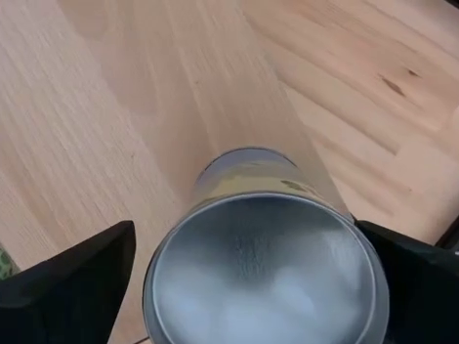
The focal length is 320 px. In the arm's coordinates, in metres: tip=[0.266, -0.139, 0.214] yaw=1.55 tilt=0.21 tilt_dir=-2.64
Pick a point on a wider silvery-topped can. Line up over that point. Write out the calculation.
Wider silvery-topped can: at (265, 279)
Going straight down, the gripper lands at: (250, 232)
Error right in the image ≈ 0.004 m
Error up in the image ≈ -0.006 m
Image right, in the arm's axes = (cos(yaw), sin(yaw)) = (cos(1.55), sin(1.55)) = (0.021, 1.000)
Image up, in the arm's axes = (-sin(yaw), cos(yaw)) = (-1.000, 0.021)
Move = error right · image right + error up · image up = 0.004 · (0.021, 1.000) + (-0.006) · (-1.000, 0.021) = (0.006, 0.004) m
New position = tip + move = (0.266, -0.139) + (0.006, 0.004) = (0.272, -0.135) m
Length of the move = √(0.006² + 0.004²) = 0.007 m
Already lined up (within 0.02 m)? 0.007 < 0.02, so yes
